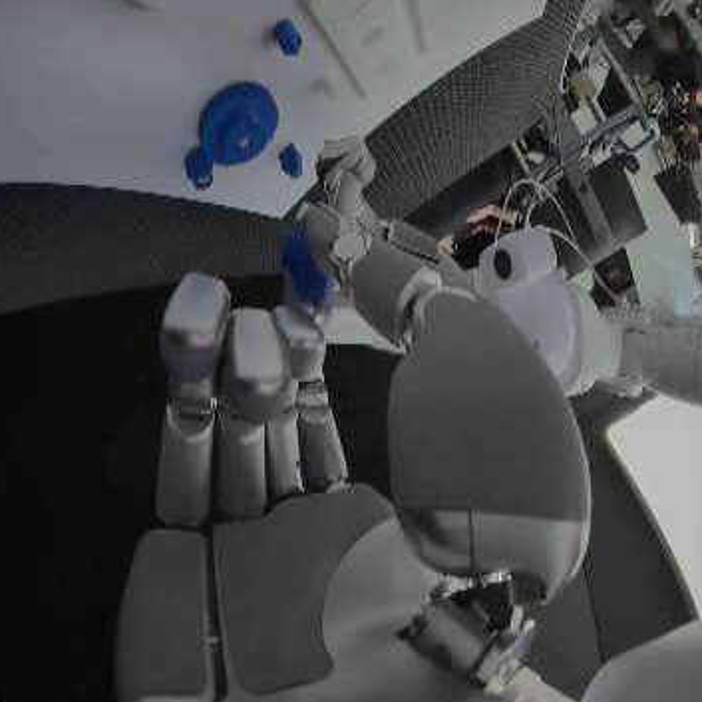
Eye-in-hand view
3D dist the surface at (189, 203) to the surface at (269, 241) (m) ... 0.179
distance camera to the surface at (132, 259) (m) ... 0.216
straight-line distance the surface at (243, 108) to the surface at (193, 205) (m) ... 0.112
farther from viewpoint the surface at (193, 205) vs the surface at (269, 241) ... surface at (269, 241)
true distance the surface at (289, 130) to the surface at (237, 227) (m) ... 0.136
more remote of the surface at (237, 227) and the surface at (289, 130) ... surface at (237, 227)
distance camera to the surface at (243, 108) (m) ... 0.143
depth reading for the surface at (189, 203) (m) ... 0.213
